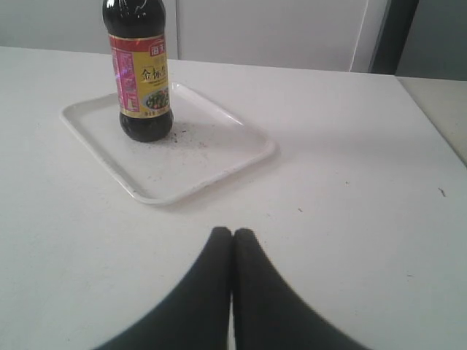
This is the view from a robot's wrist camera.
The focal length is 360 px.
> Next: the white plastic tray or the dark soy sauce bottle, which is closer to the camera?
the dark soy sauce bottle
